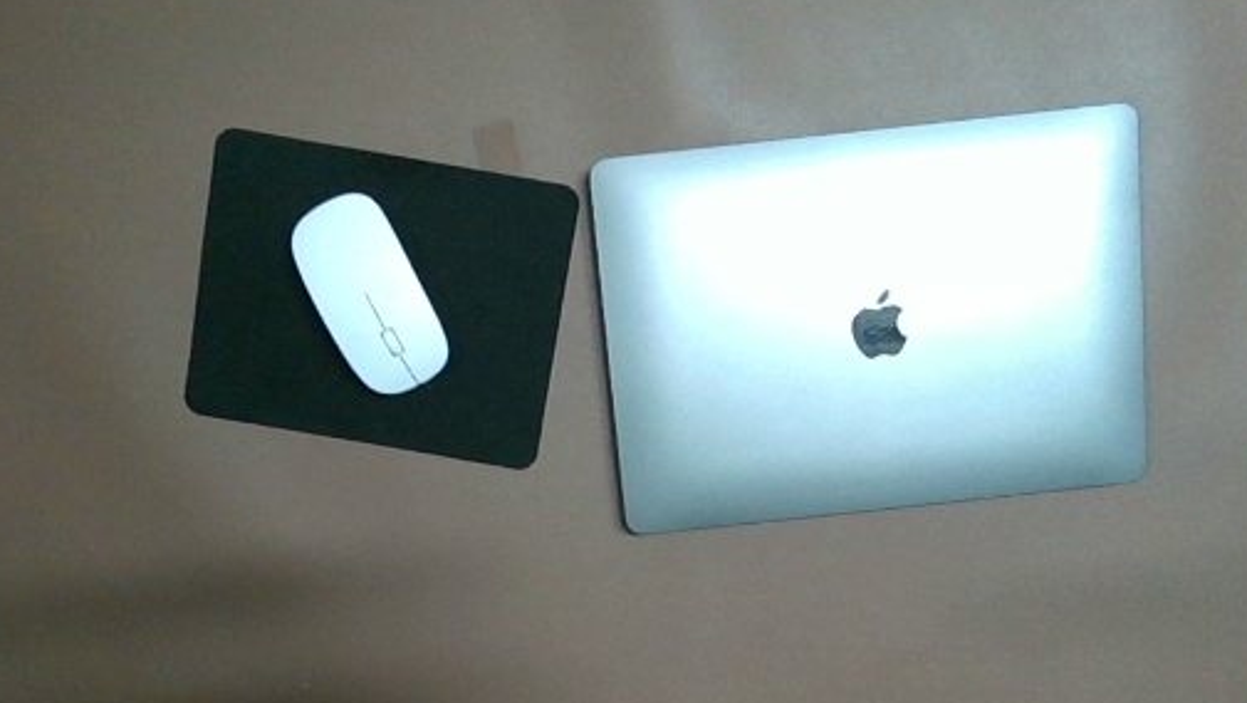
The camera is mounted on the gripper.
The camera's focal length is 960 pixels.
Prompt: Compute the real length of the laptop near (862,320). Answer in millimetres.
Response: about 303 millimetres

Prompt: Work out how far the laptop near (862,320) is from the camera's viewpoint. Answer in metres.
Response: about 0.538 metres

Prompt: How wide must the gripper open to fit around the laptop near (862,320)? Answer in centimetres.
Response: about 20.9 centimetres

